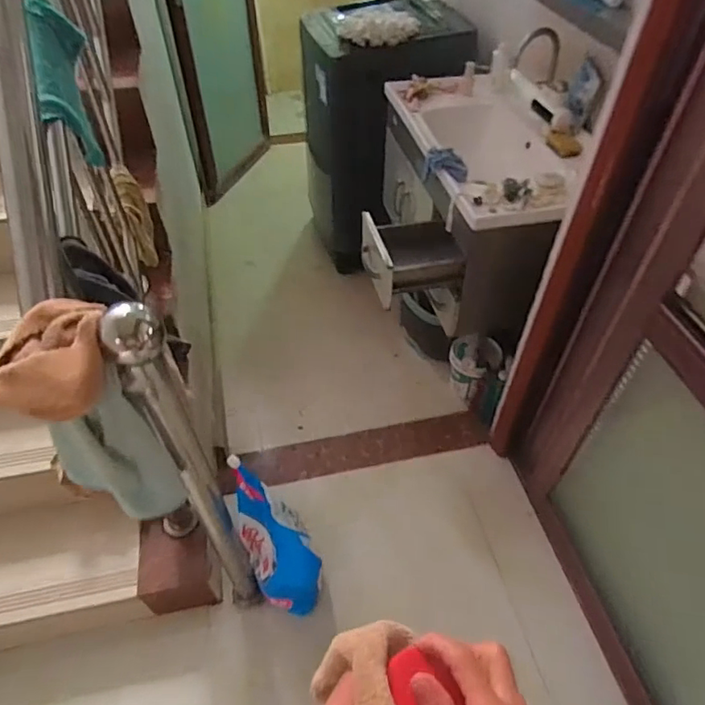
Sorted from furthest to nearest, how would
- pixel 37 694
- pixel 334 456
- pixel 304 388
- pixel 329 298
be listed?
pixel 329 298
pixel 304 388
pixel 334 456
pixel 37 694

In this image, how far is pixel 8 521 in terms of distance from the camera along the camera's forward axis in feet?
4.17

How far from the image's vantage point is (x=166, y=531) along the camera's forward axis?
51.19 inches

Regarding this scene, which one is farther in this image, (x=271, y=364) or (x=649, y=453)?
(x=271, y=364)

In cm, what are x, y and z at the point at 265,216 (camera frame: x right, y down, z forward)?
(-43.3, -66.6, 260.6)

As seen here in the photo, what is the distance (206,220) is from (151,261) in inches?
53.70

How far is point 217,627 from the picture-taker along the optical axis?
4.219 ft

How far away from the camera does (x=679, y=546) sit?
106.9 centimetres

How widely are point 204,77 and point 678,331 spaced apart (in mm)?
2300

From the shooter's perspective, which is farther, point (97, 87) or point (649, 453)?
point (97, 87)

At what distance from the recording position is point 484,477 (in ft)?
5.01

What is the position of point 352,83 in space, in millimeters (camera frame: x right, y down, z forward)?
(0, -897, 1786)

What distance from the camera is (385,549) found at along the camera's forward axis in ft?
4.94

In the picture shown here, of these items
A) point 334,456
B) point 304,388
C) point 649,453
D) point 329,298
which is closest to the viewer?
point 649,453

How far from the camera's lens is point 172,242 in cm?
155.5

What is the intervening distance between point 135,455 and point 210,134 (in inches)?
86.13

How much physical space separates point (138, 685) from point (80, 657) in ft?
0.53

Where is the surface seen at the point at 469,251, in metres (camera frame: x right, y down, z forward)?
(0.352, -0.301, 1.586)

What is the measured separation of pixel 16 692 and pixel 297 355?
1.26 metres

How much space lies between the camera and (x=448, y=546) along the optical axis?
1493mm

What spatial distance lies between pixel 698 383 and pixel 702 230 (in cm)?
25.3

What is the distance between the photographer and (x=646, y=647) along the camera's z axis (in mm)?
1146

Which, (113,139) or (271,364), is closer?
(113,139)
